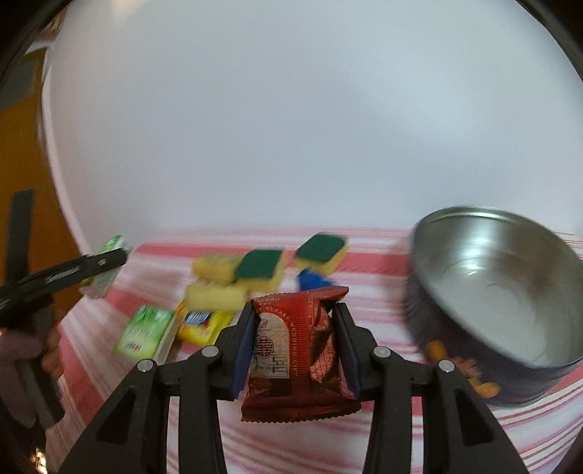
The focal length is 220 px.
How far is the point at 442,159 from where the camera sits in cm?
27.8

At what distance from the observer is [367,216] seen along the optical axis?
376 millimetres

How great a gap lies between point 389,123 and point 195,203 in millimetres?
445

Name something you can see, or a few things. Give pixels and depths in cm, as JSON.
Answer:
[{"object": "yellow packet", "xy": [202, 324], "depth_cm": 21.8}]

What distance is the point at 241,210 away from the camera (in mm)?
460

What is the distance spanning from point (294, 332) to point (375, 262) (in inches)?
8.42

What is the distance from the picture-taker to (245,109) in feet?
1.12

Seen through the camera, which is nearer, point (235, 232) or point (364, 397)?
point (364, 397)

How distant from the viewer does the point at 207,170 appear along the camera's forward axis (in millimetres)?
436

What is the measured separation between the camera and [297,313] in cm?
10.5

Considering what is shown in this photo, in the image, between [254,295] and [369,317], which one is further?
[254,295]

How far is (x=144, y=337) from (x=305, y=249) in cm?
22.2

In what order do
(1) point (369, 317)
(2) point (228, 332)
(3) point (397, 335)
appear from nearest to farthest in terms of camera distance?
(2) point (228, 332) → (3) point (397, 335) → (1) point (369, 317)

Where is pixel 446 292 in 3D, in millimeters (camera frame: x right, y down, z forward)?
(172, 49, 207)

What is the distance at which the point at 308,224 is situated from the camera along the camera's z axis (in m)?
0.42

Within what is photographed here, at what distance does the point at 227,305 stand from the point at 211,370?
0.528 feet

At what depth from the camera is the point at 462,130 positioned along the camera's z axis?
0.783 feet

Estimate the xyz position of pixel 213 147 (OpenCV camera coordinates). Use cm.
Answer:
(-16.3, -20.4, 40.3)
